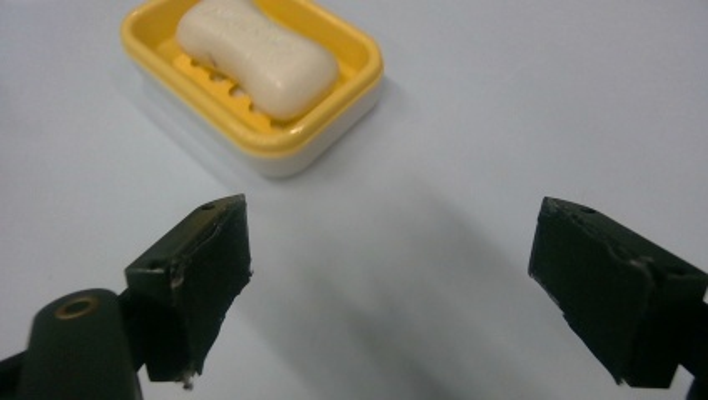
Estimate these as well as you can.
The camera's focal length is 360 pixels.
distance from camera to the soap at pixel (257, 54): 180 millimetres
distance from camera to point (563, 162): 210 millimetres
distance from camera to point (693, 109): 232 millimetres
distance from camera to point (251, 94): 182 millimetres
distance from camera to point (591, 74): 243 millimetres
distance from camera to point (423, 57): 242 millimetres
